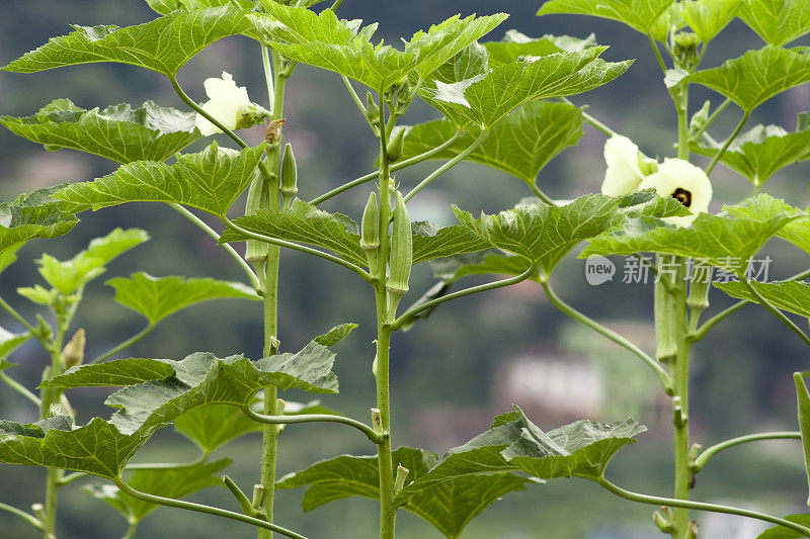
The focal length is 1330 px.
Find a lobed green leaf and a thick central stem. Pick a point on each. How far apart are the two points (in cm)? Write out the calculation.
Lobed green leaf: pixel (422, 504), depth: about 145.7 cm
Thick central stem: pixel (680, 346), depth: about 158.7 cm
Gap in the image plane: about 35.2 cm
Depth gap = 158.7 - 145.7 = 13.0 cm
Distance = sqrt(gap in the image plane^2 + depth gap^2) = sqrt(35.2^2 + 13.0^2) = 37.5 cm
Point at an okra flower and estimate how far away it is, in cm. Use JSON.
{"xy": [228, 106], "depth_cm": 141.3}
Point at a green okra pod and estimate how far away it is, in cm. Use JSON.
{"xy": [399, 256], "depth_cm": 126.6}
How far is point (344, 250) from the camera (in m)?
1.306
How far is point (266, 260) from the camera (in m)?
1.410
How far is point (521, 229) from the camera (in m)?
1.264
